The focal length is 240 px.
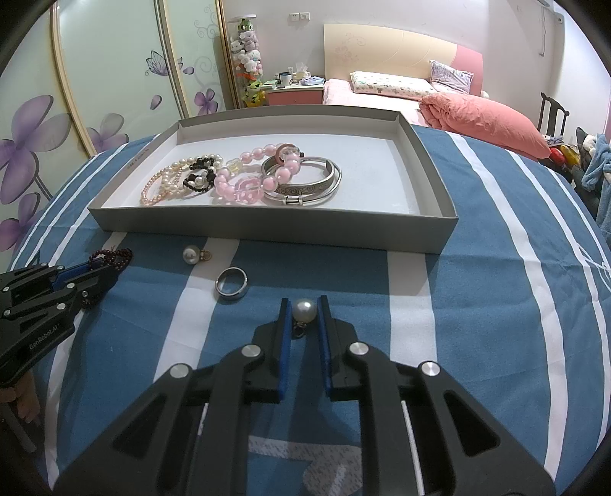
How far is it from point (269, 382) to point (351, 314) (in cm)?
6.9

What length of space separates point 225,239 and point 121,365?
0.397 ft

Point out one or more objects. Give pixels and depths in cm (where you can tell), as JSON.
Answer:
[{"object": "silver ring", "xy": [231, 281]}, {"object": "pearl earring", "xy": [304, 310], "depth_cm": 11.7}]

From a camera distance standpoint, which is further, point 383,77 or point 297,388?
point 383,77

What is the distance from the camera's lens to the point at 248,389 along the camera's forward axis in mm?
63

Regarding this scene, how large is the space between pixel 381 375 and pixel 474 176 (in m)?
0.255

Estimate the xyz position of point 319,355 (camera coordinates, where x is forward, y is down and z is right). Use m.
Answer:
(0.112, 0.055, 0.008)

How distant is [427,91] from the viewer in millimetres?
1230

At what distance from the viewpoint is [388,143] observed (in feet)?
0.810

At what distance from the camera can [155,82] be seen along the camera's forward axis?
0.888 meters

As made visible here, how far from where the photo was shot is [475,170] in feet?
0.709

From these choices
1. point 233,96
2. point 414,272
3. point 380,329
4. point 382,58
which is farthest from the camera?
point 233,96

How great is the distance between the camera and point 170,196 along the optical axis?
0.207 meters

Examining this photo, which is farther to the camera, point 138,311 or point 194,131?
point 194,131

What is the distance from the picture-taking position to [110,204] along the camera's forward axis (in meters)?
0.195

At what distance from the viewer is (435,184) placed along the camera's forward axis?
0.154 metres

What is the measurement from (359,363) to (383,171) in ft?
0.613

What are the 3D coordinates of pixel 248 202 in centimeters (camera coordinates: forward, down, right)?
(18.0, -3.6, -4.4)
